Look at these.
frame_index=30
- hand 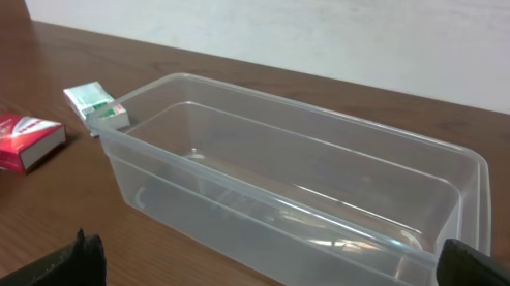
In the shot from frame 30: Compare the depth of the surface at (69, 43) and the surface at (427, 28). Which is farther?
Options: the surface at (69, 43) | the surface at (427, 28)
the surface at (69, 43)
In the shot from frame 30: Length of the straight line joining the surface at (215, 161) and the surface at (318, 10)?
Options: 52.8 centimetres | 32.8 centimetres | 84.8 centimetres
32.8 centimetres
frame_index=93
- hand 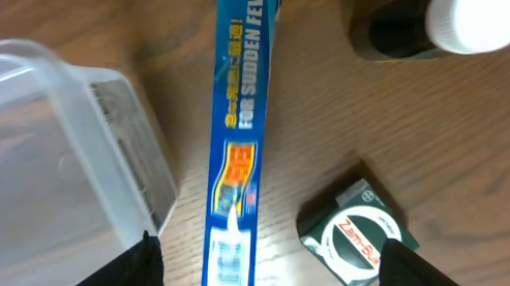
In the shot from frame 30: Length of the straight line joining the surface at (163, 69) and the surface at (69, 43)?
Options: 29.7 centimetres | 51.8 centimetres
29.7 centimetres
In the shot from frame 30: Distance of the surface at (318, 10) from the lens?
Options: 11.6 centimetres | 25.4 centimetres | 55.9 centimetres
55.9 centimetres
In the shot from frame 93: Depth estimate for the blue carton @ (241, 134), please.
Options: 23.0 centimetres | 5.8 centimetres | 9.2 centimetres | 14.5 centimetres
14.5 centimetres
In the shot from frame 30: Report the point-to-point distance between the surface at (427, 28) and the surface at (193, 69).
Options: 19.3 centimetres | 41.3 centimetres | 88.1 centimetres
41.3 centimetres
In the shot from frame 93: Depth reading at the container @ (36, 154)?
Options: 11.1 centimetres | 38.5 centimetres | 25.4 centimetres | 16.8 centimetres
25.4 centimetres
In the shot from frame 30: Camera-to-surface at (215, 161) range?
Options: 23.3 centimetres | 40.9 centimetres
40.9 centimetres
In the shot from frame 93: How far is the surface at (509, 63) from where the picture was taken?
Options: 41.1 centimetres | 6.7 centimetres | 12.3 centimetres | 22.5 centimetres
22.5 centimetres
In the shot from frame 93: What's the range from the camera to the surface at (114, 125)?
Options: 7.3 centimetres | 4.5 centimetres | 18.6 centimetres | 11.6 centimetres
18.6 centimetres
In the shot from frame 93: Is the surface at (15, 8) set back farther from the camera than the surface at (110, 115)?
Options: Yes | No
Yes
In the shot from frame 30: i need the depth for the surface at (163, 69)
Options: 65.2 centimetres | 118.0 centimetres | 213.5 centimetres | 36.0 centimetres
65.2 centimetres
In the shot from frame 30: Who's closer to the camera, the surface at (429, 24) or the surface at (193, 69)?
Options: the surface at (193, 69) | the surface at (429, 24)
the surface at (429, 24)
